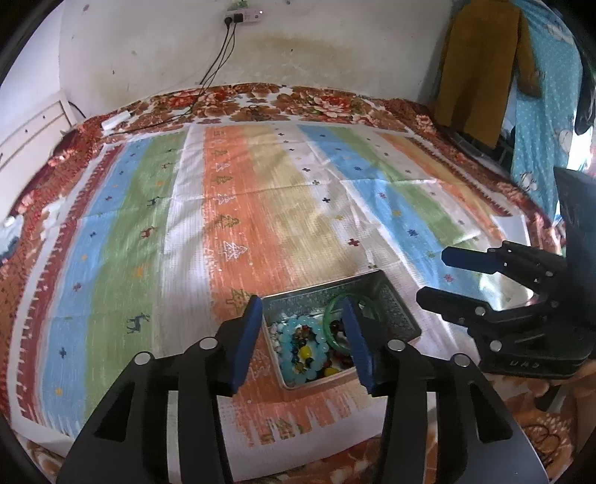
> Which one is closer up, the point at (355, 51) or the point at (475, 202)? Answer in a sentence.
The point at (475, 202) is nearer the lens.
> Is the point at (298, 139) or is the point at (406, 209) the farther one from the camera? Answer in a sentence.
That would be the point at (298, 139).
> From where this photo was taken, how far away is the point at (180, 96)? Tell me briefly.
758 millimeters from the camera.
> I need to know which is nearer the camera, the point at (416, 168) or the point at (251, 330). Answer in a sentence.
I'd say the point at (251, 330).
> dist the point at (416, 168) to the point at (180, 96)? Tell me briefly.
Around 1015 millimeters.
